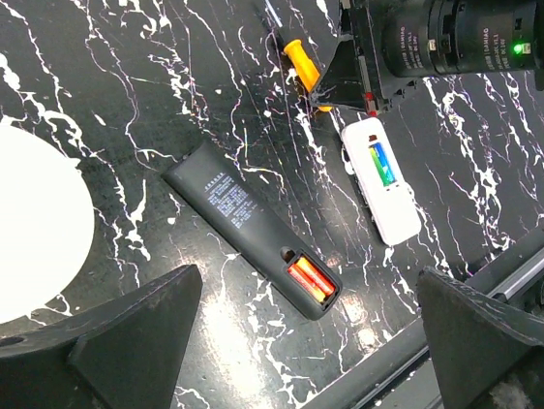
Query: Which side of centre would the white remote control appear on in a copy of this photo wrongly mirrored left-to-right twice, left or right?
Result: Right.
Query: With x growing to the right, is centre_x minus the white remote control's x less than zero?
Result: Yes.
